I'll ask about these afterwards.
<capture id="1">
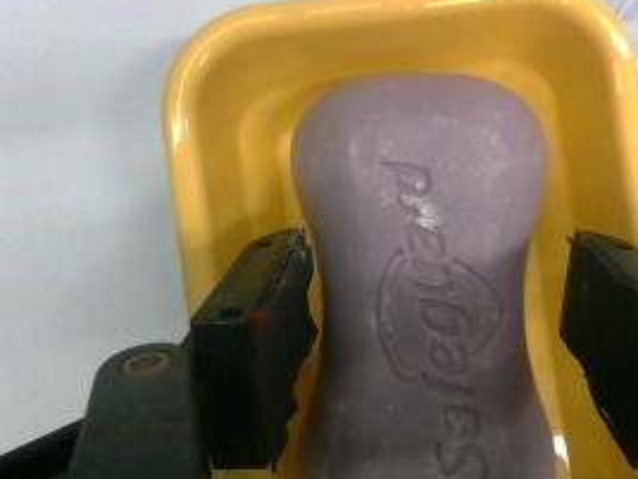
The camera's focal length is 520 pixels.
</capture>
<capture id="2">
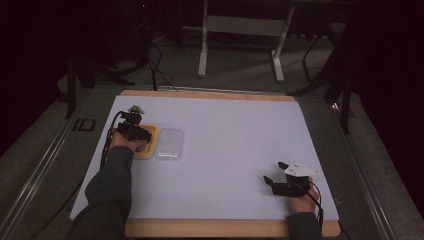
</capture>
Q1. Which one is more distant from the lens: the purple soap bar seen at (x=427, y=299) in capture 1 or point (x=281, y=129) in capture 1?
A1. point (x=281, y=129) in capture 1

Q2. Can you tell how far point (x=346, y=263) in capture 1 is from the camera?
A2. approximately 8.0 centimeters

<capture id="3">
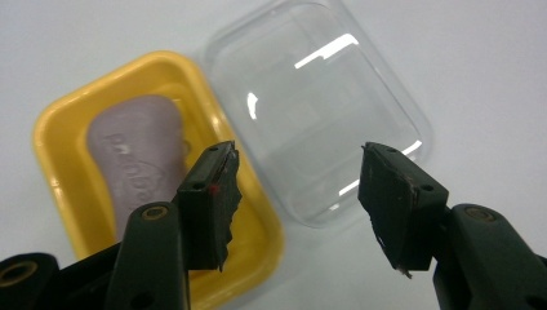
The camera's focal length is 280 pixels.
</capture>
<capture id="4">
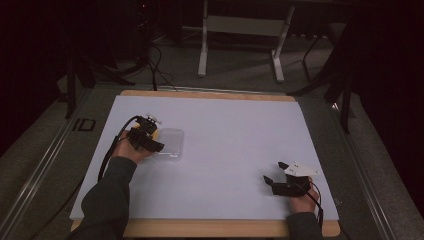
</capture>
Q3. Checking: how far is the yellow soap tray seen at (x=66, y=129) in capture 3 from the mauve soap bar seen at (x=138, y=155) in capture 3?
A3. approximately 5.6 centimeters

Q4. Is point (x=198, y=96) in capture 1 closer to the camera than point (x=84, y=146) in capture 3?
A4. yes

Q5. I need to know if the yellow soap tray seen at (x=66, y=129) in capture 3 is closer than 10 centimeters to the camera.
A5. no

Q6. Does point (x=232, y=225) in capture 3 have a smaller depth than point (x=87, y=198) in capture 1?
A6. no

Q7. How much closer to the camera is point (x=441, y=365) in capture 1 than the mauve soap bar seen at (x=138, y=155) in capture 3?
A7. 5.4 centimeters

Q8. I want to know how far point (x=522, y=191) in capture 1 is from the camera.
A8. approximately 7.7 centimeters

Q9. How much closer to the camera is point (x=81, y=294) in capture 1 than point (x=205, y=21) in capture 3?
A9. 4.9 centimeters

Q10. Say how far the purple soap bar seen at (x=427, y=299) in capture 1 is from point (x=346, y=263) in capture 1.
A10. approximately 1.4 centimeters

